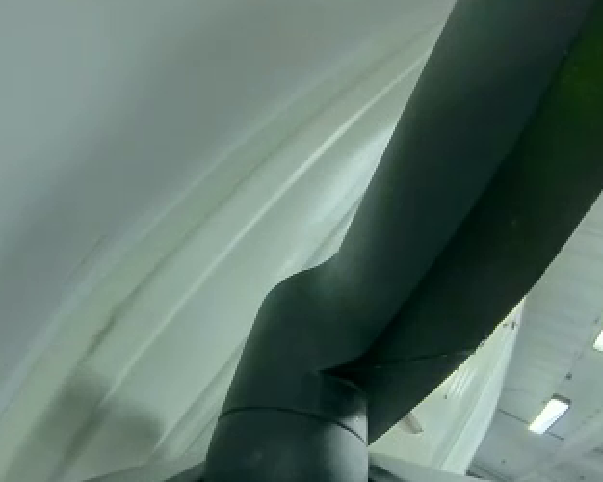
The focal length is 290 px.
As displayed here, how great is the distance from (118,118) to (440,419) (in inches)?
33.49

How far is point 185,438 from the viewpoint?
146 mm

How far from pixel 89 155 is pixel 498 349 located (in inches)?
49.72

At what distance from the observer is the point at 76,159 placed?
4.07 inches

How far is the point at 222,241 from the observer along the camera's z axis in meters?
0.125

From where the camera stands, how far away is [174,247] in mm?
111

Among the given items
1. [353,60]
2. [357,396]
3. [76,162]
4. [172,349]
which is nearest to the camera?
[357,396]

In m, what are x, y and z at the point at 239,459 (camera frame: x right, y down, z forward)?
(-0.016, 0.056, 0.060)

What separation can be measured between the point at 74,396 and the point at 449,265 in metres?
0.134

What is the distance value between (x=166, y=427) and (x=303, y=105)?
7.87 inches

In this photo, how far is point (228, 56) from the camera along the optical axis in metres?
0.144

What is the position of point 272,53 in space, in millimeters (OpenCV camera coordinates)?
(-15, -109, 161)

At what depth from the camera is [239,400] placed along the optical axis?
75mm

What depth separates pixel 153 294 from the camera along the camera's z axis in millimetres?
103

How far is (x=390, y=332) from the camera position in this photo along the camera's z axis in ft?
0.236

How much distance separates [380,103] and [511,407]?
387.3 centimetres

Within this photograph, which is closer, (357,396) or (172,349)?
(357,396)

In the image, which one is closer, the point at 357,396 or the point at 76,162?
the point at 357,396

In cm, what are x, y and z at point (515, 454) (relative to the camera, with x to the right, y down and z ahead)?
(309.0, 275.1, 285.3)

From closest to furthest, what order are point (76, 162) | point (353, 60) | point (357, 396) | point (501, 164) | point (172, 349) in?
point (501, 164)
point (357, 396)
point (76, 162)
point (172, 349)
point (353, 60)

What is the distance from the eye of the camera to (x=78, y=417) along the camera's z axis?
0.273 feet

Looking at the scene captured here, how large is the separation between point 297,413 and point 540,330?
2640 millimetres

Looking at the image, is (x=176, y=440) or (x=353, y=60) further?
(x=353, y=60)
